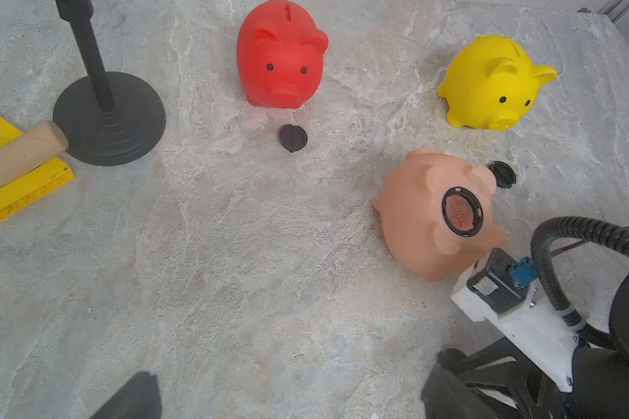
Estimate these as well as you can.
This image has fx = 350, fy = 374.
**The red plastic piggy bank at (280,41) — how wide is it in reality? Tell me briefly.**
3.8 inches

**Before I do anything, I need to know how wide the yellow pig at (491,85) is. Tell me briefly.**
roughly 4.3 inches

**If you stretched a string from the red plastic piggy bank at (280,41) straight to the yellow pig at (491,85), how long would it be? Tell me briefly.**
Somewhere around 10.4 inches.

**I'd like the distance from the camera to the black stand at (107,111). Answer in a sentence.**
The black stand at (107,111) sits about 14.6 inches away.

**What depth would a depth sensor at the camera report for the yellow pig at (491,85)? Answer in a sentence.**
The camera is 16.9 inches from the yellow pig at (491,85).

